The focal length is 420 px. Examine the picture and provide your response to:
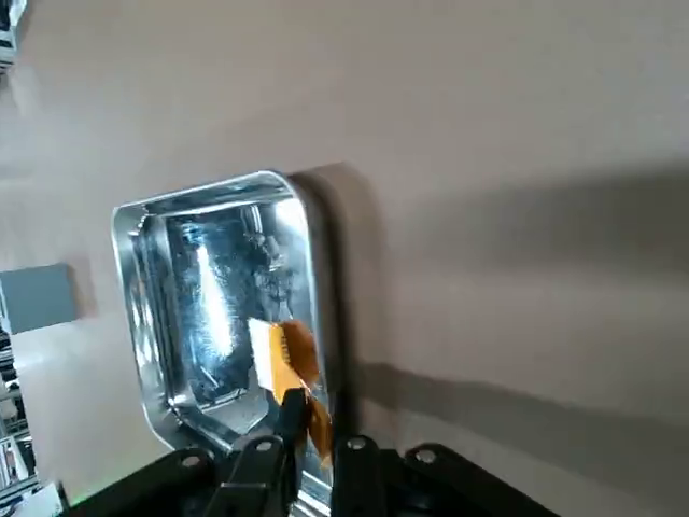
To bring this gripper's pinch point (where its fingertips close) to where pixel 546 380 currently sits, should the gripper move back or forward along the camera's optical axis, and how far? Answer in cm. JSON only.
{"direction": "back", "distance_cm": 1.9}

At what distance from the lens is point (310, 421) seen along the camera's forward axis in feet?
0.518

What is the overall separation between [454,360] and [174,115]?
0.258 metres

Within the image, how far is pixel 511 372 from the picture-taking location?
0.473 feet

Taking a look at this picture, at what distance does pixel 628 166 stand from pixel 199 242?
0.845 ft

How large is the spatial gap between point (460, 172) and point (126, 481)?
133 mm

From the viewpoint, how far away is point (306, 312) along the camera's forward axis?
0.219m

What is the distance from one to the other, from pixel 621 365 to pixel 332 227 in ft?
0.411

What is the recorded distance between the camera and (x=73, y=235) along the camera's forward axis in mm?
568

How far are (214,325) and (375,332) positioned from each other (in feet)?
0.514

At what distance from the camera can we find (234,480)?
0.292ft

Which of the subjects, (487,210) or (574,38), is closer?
(574,38)

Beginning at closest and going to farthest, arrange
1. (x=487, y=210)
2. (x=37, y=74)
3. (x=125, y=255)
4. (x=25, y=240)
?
(x=487, y=210) < (x=125, y=255) < (x=37, y=74) < (x=25, y=240)

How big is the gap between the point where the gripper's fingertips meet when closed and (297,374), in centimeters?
4.1

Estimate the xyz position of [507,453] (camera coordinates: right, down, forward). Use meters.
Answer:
(0.059, 0.070, 0.151)

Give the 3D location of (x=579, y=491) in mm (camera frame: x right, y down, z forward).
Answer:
(76, 75, 134)

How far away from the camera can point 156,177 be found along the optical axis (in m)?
0.337

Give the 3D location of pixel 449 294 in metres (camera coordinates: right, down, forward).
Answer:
(0.039, 0.013, 0.158)

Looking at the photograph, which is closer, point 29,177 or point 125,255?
point 125,255

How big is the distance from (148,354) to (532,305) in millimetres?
346

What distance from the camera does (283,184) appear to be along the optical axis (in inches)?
7.74

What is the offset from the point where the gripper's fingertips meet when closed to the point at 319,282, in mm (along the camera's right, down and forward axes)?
(-3, -45, 25)

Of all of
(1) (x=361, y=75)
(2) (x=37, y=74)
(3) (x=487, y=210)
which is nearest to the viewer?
(3) (x=487, y=210)

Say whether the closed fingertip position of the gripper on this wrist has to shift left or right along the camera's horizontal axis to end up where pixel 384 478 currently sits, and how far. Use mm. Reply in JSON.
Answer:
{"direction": "right", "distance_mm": 17}

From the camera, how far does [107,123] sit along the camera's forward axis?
1.324 feet

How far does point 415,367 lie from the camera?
0.574 ft

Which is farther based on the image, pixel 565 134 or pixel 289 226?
pixel 289 226
